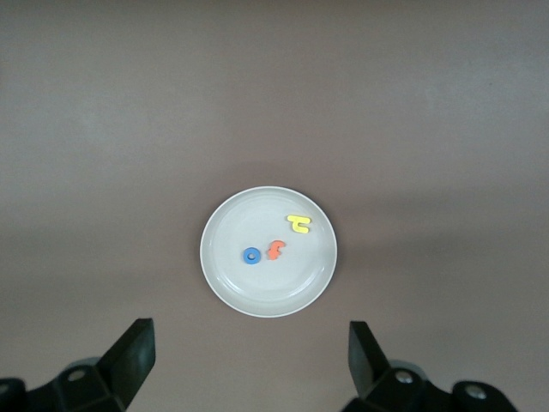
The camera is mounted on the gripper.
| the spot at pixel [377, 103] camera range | 46.9 cm. |
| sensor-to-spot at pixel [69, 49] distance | 45.2 cm. |
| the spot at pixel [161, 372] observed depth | 53.8 cm. |
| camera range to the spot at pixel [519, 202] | 49.6 cm. |
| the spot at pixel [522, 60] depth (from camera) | 46.2 cm. |
